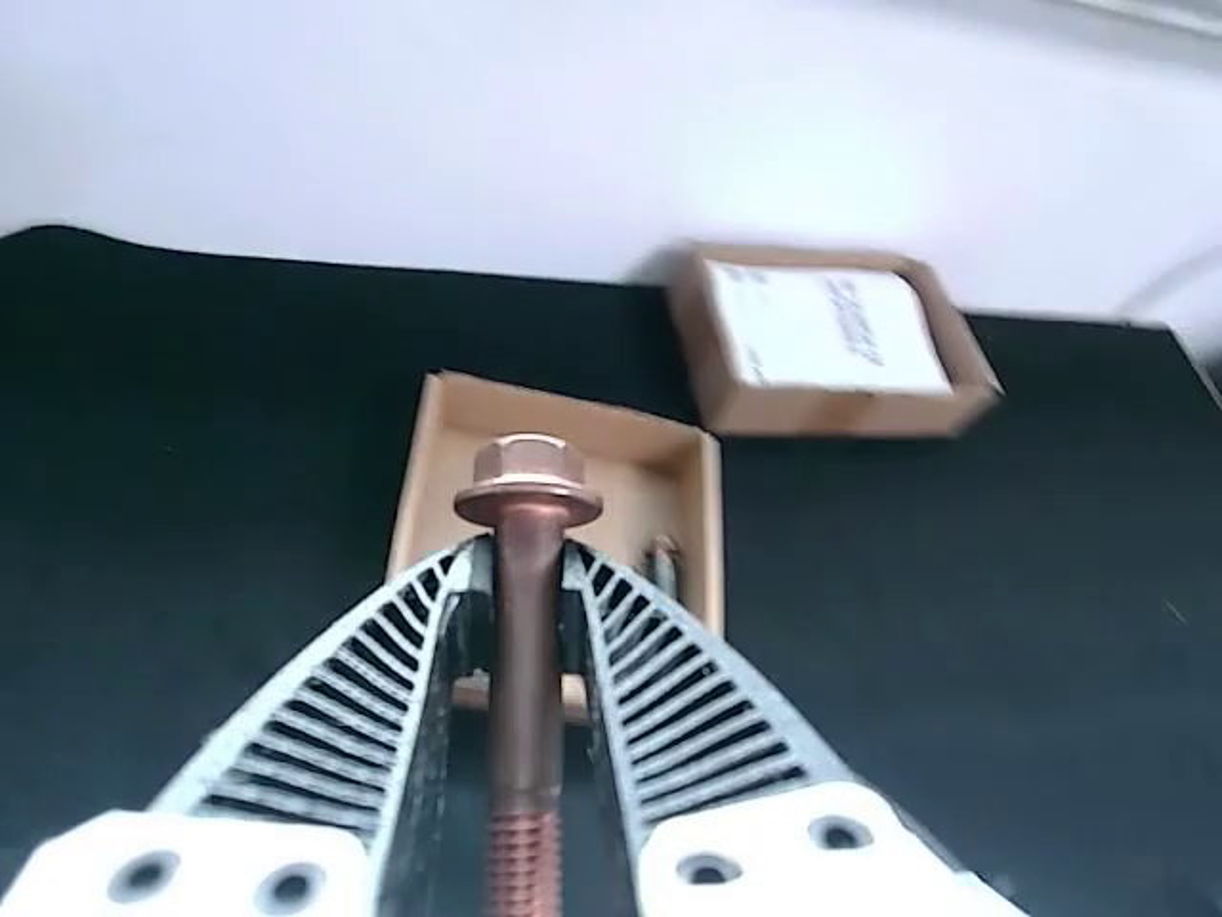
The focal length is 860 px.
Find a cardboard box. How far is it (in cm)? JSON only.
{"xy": [736, 405], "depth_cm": 55.2}
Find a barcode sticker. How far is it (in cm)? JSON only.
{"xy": [808, 325], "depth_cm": 60.3}
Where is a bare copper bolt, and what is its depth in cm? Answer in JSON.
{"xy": [527, 495], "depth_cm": 13.1}
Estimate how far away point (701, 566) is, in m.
0.49
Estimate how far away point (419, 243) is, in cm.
55.8
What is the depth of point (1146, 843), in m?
0.49
